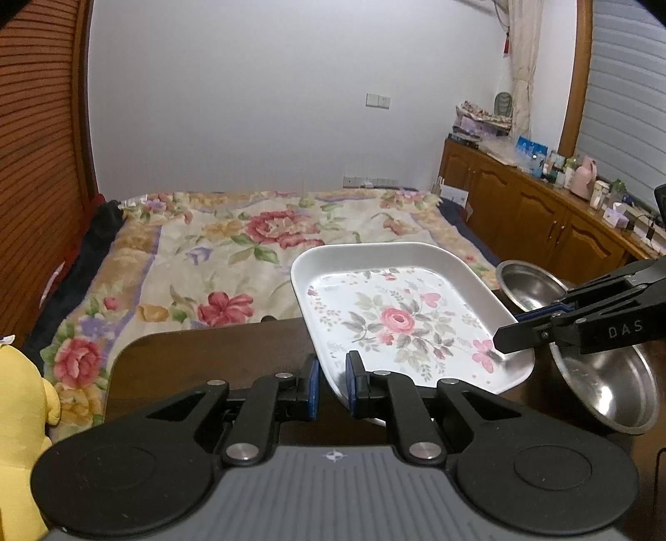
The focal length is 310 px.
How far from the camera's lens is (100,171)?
4.866 feet

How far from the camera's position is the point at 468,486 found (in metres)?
0.045

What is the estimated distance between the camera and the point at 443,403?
0.280ft

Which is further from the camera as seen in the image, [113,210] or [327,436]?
[113,210]

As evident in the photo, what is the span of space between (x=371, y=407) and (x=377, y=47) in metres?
2.156

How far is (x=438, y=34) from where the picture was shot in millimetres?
1524

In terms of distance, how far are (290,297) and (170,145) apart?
1.532 m

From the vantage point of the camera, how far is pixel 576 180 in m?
1.276

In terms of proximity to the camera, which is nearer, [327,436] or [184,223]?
[327,436]

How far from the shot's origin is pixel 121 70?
115.0 cm

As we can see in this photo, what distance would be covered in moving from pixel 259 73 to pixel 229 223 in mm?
1144

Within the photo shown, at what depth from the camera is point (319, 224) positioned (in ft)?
3.631

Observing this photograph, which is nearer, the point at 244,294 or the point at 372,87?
the point at 244,294

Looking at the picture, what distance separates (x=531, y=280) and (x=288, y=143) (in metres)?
1.805

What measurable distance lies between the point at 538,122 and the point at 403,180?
1.137m

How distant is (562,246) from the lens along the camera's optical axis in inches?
48.61

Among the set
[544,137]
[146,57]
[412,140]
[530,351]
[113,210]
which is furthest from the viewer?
[412,140]

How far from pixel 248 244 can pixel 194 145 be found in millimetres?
1194

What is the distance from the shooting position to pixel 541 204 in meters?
1.336

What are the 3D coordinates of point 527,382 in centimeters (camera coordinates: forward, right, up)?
(27.0, 19.8, -9.8)

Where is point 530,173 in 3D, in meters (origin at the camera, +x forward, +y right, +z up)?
(1.461, 1.115, 0.669)

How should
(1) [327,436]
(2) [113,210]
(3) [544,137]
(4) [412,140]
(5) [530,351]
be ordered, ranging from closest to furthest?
(5) [530,351] < (1) [327,436] < (2) [113,210] < (3) [544,137] < (4) [412,140]

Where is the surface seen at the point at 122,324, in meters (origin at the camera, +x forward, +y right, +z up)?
(0.569, -0.481, -0.080)
